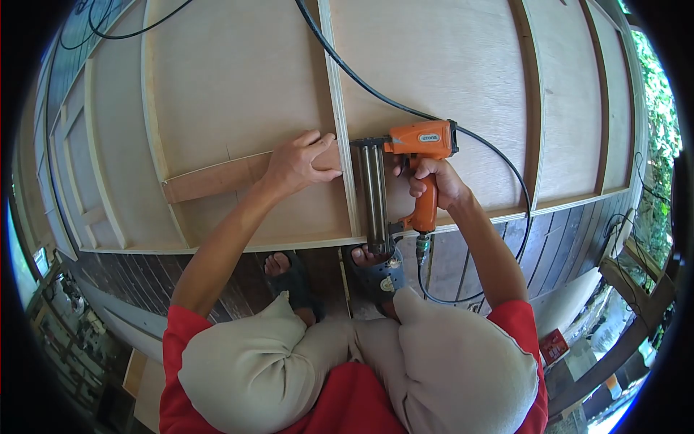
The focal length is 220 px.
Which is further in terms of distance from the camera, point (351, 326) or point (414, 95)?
point (351, 326)

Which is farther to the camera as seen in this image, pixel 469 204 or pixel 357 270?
pixel 357 270

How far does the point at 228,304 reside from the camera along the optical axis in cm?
59.3

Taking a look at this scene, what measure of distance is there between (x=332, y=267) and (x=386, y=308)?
16.4 centimetres

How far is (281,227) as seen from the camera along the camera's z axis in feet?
1.466

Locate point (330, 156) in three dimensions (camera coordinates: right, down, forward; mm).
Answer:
(-32, -86, 366)

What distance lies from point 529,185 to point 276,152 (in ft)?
1.818

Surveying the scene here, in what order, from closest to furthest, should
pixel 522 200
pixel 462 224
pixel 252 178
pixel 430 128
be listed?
pixel 430 128, pixel 462 224, pixel 252 178, pixel 522 200

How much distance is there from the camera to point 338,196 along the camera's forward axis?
43.8 centimetres

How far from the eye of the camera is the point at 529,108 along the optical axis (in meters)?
0.330

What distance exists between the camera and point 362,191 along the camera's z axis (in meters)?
0.383

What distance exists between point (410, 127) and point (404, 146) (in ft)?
0.104

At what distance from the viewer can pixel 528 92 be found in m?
0.313

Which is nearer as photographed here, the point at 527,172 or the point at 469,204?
the point at 469,204

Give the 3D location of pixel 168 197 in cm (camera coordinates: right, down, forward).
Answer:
(-42.4, -2.3, 39.1)

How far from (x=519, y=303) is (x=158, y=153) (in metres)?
0.764

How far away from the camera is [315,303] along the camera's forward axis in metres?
0.522

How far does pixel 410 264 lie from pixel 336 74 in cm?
44.0

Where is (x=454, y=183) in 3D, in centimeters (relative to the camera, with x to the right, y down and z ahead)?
(17.1, -3.9, 33.1)

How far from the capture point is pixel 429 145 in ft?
1.062

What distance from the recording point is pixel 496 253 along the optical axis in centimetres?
29.0

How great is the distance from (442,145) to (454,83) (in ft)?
0.465

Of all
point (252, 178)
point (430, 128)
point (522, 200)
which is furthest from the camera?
point (522, 200)
